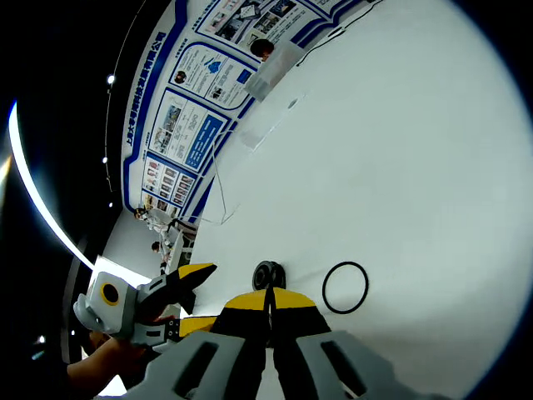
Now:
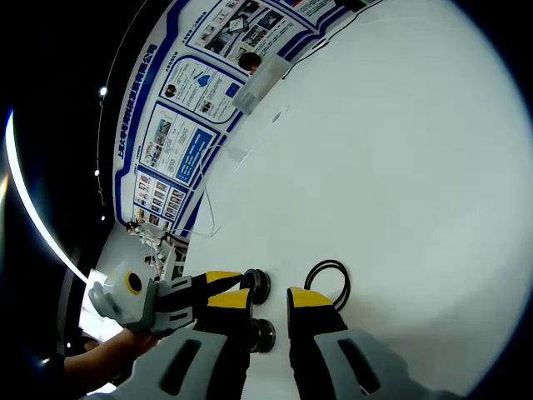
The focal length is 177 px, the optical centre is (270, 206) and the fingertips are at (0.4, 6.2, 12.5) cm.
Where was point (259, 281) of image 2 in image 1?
[275, 274]
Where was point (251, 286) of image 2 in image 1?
[266, 279]
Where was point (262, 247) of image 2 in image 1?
[277, 237]
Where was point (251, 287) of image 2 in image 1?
[266, 282]
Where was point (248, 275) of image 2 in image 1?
[262, 267]
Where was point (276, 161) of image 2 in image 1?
[292, 149]
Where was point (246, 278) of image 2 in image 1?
[260, 272]
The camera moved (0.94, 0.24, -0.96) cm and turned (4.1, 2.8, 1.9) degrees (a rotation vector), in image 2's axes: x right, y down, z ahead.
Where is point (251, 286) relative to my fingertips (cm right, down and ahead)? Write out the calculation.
In image 1: (266, 279)
Lens distortion: small
Corrected for the turn = (266, 279) rotated by (-4.1, -2.8, -1.9) degrees = (260, 295)
Parallax in x = 260 - 251 = 9 px, too small to triangulate
Estimated depth ≈ 18.8 cm
Right of the camera ≈ -2.1 cm
Down from the camera ≈ 9.2 cm
From the fingertips = (right, down, depth) - fingertips = (-2.1, 9.2, 18.8) - (0.4, 6.2, 12.5) = (-2.5, 3.0, 6.3) cm
Between the fingers? no
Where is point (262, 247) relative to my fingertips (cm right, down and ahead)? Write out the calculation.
In image 1: (277, 237)
Lens distortion: small
Corrected for the turn = (277, 237) rotated by (-4.1, -2.8, -1.9) degrees = (270, 250)
Parallax in x = 270 - 262 = 8 px, too small to triangulate
Estimated depth ≈ 24.2 cm
Right of the camera = (x - centre x) × depth / focal length = (262 - 270) × 24.2 / 177 = -1.1 cm
Down from the camera = (y - centre y) × depth / focal length = (247 - 206) × 24.2 / 177 = 5.6 cm
From the fingertips = (right, down, depth) - fingertips = (-1.1, 5.6, 24.2) - (0.4, 6.2, 12.5) = (-1.5, -0.6, 11.7) cm
Between the fingers? no
